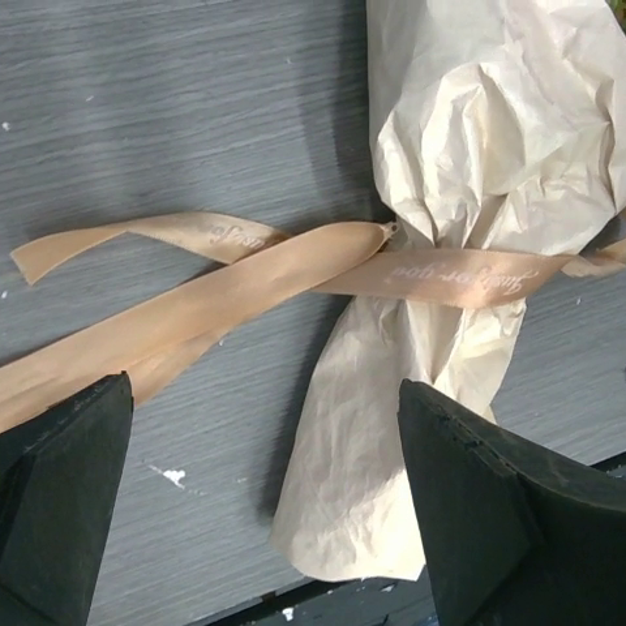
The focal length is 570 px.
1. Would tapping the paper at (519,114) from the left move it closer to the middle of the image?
no
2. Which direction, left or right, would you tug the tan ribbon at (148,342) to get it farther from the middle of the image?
left
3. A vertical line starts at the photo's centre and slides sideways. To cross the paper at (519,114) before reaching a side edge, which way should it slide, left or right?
right
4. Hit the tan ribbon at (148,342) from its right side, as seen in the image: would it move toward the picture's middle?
no
